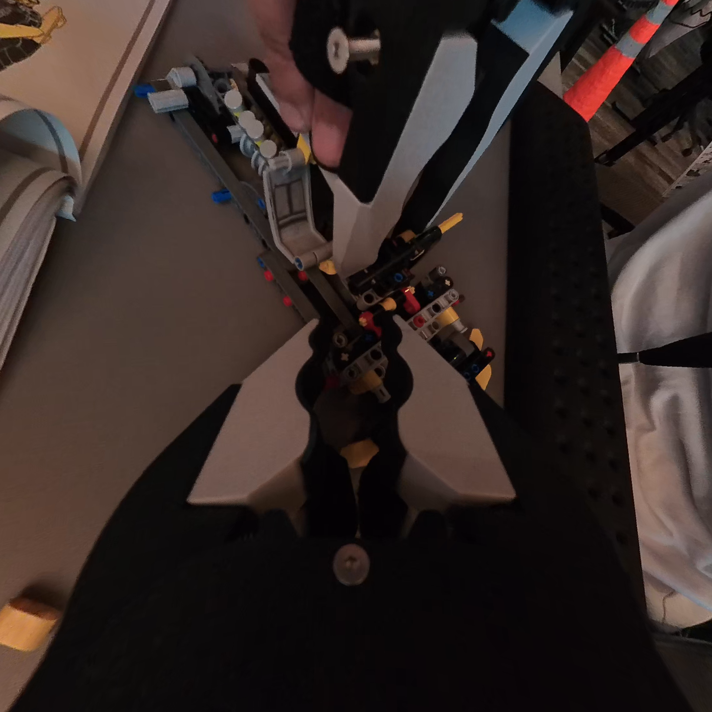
(1) Between the surface at (238, 376) and the surface at (128, 396), how far is it?
A. 0.027 m
B. 0.067 m
C. 0.042 m
Solution: C.
(2) From this vantage point, how far off is the surface at (305, 82)?
A. 0.020 m
B. 0.034 m
C. 0.058 m
D. 0.097 m
Solution: D.
(3) What's the z-distance of the surface at (128, 396) from the camera?
A. 0.122 m
B. 0.078 m
C. 0.050 m
Solution: A.
(4) Distance of the surface at (39, 211) from the lens?
A. 0.213 m
B. 0.111 m
C. 0.058 m
Solution: B.
(5) camera to the surface at (284, 88) distance pls
A. 0.209 m
B. 0.048 m
C. 0.100 m
D. 0.023 m
Solution: C.
(6) Verify: the surface at (615, 233) has smaller depth from the camera than the surface at (428, 64).
A. Yes
B. No
Solution: B.
(7) how far between the surface at (615, 233) and the surface at (284, 88)
A. 0.257 m
B. 0.505 m
C. 0.994 m
Solution: B.
